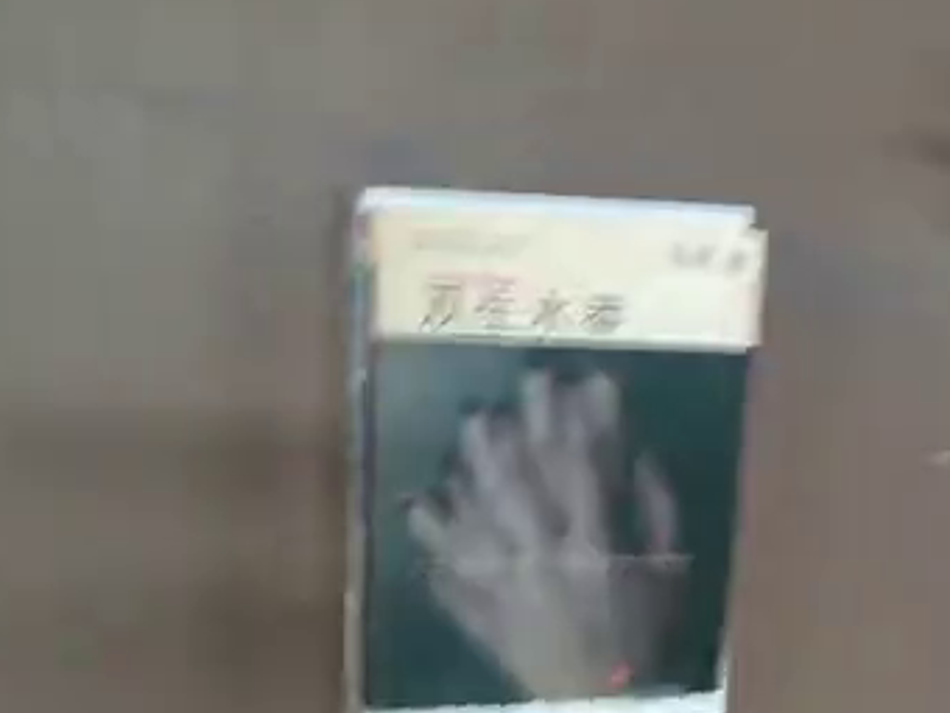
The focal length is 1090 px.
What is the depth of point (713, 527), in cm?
49.0
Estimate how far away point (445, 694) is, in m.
0.472
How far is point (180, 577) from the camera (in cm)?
47.4
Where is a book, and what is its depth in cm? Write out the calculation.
Location: (549, 378)
Edge pixels: (351, 470), (739, 481)
Span in pixels = sqrt((739 - 351)^2 + (481 - 470)^2) = 388 px
Physical span: about 17.2 cm
Distance from the camera = focal length * physical span / span in pixels = 1090 * 17.2 / 388 = 48.3 cm
